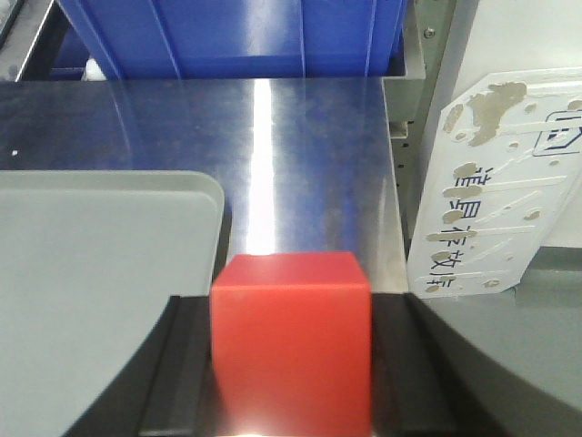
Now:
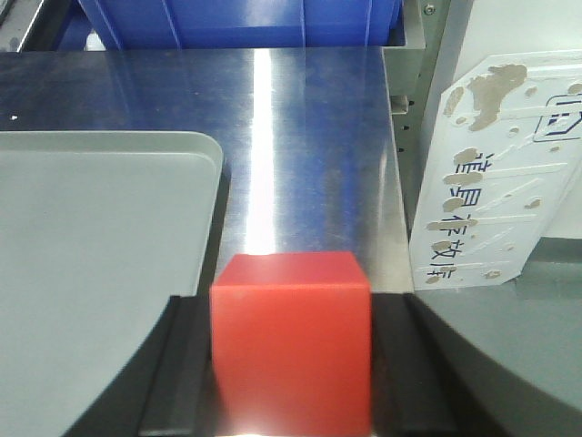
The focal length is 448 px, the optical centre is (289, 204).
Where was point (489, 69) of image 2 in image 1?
[489, 87]
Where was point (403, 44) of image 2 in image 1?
[403, 73]
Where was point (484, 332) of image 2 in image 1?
[483, 341]
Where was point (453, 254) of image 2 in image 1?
[452, 264]
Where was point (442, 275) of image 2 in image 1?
[441, 284]
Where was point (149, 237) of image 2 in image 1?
[151, 283]
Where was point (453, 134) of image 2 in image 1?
[452, 149]
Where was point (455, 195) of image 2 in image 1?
[454, 207]
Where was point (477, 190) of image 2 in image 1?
[477, 203]
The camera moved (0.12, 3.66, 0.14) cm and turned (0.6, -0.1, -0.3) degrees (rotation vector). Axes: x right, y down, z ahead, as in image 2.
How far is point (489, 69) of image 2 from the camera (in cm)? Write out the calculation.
Same point in image 1: (489, 87)
Lens distortion: small
Corrected for the turn = (489, 87) rotated by (-0.6, 0.1, 0.3) degrees = (490, 93)
Parallax in y = 93 - 69 = 24 px
Pixels from centre = 93 - 204 = -111 px
Depth = (focal length · move down - pixels from centre · move ahead) / parallax = (448 · 3.66 - (-111) · 0.14) / 24 = (1639.68 - (-15.54)) / 24 = 1655.22 / 24 = 69.0 cm
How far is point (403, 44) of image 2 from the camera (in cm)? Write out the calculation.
Same point in image 1: (403, 73)
Lens distortion: small
Corrected for the turn = (403, 73) rotated by (-0.6, 0.1, 0.3) degrees = (404, 79)
Parallax in y = 79 - 44 = 35 px
Pixels from centre = 79 - 204 = -125 px
Depth = (focal length · move down - pixels from centre · move ahead) / parallax = (448 · 3.66 - (-125) · 0.14) / 35 = (1639.68 - (-17.5)) / 35 = 1657.18 / 35 = 47.3 cm
